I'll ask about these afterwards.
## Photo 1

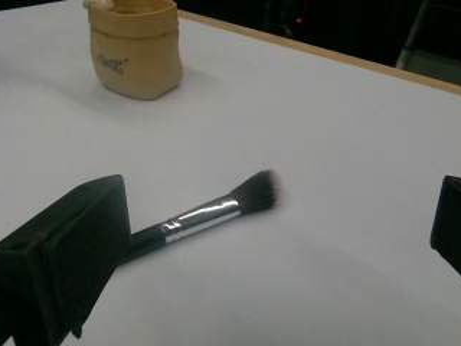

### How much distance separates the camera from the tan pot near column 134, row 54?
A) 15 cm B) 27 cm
B

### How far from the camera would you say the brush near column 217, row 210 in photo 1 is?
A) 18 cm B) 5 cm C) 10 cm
A

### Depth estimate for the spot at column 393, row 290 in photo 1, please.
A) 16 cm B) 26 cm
A

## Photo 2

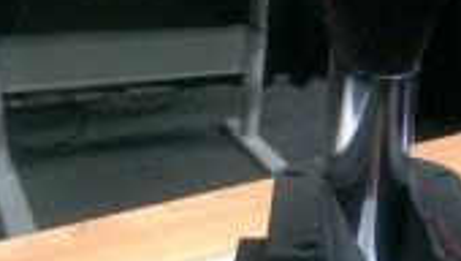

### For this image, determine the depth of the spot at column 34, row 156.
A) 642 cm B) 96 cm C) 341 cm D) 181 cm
D

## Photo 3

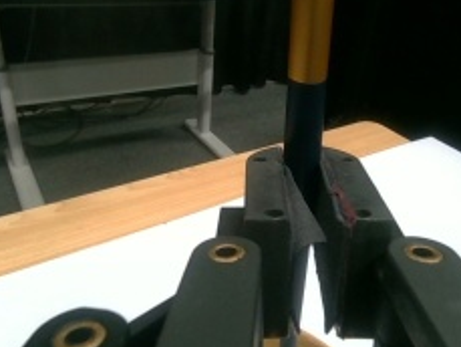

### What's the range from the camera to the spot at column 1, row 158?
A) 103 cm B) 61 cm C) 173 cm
C

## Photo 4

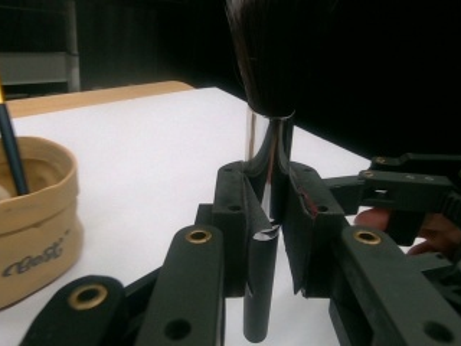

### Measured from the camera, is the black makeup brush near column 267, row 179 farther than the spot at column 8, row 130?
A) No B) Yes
A

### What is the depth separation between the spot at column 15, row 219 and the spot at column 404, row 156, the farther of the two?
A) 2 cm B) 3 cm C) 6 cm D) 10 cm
B

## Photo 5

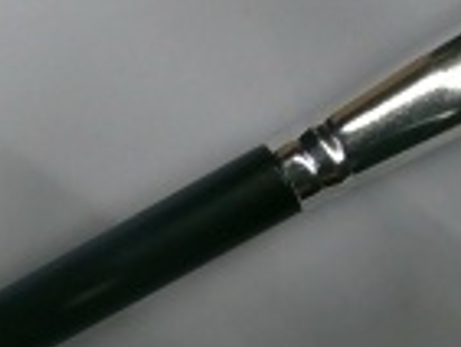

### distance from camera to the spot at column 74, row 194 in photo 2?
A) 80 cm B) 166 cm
B

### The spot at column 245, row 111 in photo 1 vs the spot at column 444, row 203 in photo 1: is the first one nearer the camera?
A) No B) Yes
A

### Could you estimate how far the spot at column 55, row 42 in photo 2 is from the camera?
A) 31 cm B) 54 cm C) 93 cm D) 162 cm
D

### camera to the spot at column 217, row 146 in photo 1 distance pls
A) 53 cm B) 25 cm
B

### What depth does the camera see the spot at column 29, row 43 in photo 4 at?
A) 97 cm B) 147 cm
B

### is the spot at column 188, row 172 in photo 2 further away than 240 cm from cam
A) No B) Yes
A

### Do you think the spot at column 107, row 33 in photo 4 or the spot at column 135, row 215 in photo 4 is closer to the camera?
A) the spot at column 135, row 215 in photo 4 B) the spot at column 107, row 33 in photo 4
A

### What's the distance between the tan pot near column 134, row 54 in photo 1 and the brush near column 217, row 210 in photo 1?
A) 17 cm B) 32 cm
A

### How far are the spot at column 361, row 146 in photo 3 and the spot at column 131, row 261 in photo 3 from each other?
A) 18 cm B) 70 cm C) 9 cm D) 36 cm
D

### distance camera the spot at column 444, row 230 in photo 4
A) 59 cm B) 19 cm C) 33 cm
B

